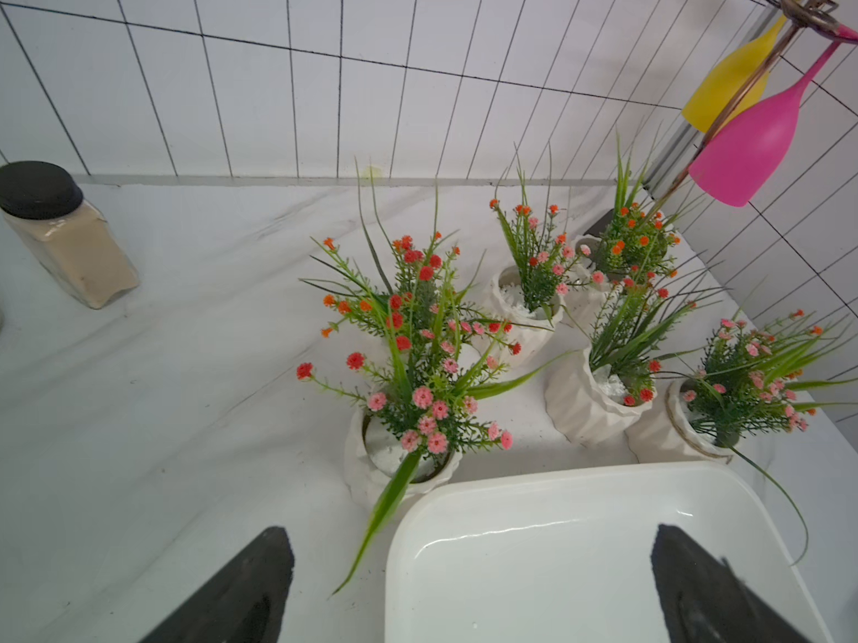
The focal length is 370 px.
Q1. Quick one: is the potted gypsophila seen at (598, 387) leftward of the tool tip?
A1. No.

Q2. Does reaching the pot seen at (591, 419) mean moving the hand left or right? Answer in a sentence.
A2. Relative to the end effector, the pot seen at (591, 419) falls on the right.

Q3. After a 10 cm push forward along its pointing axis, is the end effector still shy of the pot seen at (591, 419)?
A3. Yes.

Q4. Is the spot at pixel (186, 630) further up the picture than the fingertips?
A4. No.

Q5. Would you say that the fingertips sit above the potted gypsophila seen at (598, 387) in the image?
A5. No.

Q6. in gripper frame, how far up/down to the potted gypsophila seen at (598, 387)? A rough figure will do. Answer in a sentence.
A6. For the arm to point straight at the potted gypsophila seen at (598, 387), its up/down shift in gripper coordinates is 0.11 m down.

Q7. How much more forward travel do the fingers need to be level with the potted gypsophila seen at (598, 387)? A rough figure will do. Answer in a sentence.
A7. Projected onto the approach axis, the distance from the fingertips to the potted gypsophila seen at (598, 387) comes to 0.23 m.

